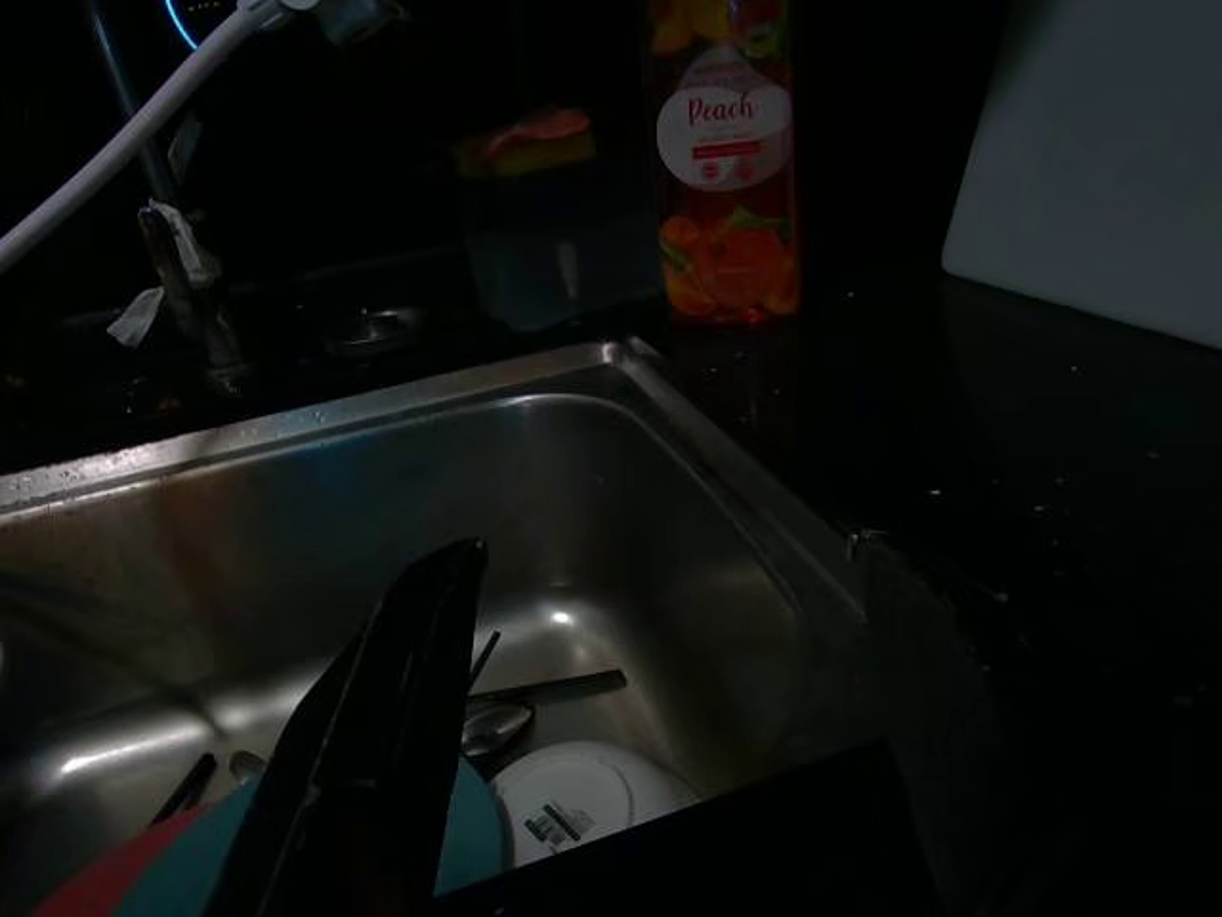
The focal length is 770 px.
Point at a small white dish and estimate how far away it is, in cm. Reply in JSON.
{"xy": [564, 791], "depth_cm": 41.4}
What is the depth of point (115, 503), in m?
0.494
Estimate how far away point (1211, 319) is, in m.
0.376
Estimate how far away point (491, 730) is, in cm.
51.6
